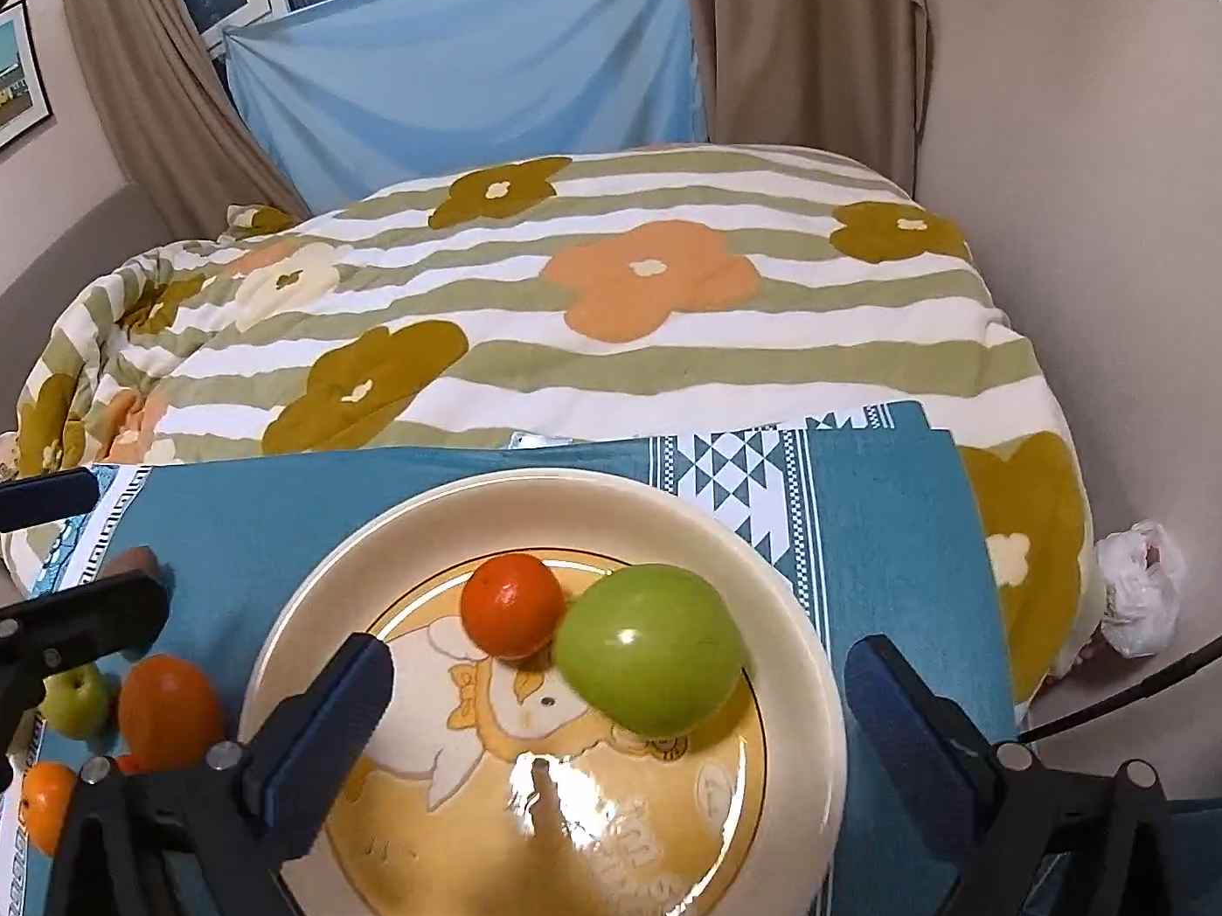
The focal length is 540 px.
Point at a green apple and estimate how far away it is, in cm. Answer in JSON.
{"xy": [650, 645], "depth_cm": 13.0}
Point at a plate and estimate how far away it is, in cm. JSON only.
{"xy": [510, 862], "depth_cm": 14.0}
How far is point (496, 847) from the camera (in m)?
0.143
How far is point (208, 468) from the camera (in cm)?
29.0
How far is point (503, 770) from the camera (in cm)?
16.0
